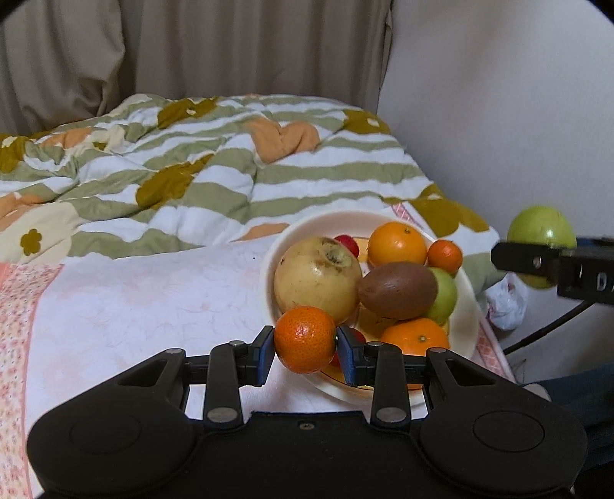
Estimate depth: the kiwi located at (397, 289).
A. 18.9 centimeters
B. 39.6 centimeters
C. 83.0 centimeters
A. 18.9 centimeters
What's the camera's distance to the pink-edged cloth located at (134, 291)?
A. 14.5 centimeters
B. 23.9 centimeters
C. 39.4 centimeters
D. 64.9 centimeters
B. 23.9 centimeters
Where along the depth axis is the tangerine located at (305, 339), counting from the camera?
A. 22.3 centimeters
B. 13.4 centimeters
B. 13.4 centimeters
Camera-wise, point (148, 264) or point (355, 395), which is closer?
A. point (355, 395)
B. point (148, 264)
A. point (355, 395)
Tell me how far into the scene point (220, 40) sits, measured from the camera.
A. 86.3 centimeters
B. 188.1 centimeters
A. 86.3 centimeters
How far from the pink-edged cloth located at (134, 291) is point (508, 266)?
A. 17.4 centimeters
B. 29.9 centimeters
B. 29.9 centimeters
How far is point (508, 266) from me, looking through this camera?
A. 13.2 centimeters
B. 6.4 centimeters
A. 13.2 centimeters
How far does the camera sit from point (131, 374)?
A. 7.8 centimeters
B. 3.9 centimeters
A. 7.8 centimeters
